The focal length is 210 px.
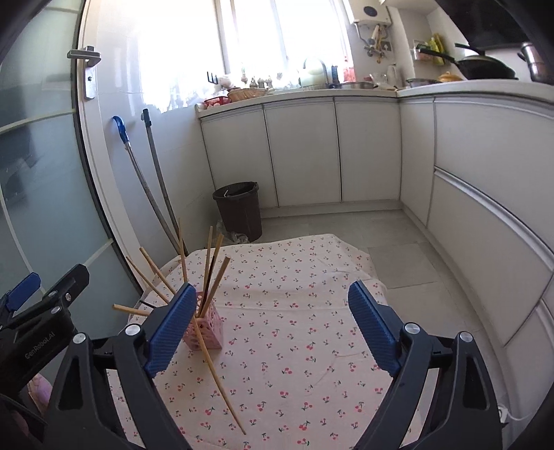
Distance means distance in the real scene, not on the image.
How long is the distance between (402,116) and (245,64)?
138.7 cm

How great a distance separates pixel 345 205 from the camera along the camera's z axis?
1.315m

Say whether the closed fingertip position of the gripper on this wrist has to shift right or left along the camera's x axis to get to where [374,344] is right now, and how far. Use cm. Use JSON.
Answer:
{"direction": "right", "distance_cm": 4.2}

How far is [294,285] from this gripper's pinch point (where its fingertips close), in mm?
371

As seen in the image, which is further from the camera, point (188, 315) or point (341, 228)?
point (341, 228)

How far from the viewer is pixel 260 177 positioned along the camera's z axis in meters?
1.295

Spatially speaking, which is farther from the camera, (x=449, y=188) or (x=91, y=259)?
(x=449, y=188)

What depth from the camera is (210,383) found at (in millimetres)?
292

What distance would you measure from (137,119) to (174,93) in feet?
1.188

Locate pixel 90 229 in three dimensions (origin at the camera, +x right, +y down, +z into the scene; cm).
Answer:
(-45.7, 0.1, 38.8)

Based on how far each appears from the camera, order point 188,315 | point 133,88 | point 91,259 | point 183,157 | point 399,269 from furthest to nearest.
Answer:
point 183,157
point 399,269
point 133,88
point 91,259
point 188,315

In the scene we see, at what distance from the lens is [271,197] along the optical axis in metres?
1.354

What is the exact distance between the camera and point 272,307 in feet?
1.459

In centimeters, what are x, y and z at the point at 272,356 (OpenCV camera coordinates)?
(-0.1, 22.9, 33.7)

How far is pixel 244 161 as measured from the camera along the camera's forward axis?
125.4 cm

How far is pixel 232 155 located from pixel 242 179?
0.551 feet

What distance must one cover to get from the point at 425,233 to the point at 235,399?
116.6 centimetres

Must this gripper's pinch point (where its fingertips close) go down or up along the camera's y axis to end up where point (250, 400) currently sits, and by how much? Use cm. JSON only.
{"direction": "down", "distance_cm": 24.0}

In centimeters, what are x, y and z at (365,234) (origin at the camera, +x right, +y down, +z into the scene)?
(51.2, 3.2, 110.5)

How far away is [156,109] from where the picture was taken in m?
0.752

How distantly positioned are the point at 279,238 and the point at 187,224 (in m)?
0.513

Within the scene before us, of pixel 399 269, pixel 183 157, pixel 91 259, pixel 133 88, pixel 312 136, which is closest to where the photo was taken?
pixel 91 259

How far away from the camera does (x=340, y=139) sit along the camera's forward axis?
3.645ft

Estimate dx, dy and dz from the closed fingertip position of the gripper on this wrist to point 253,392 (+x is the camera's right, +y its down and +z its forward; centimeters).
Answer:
(-3.3, 23.2, 14.5)

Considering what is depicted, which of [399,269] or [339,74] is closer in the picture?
[399,269]

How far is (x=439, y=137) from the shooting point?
63.7cm

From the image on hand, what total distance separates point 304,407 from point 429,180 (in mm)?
1038
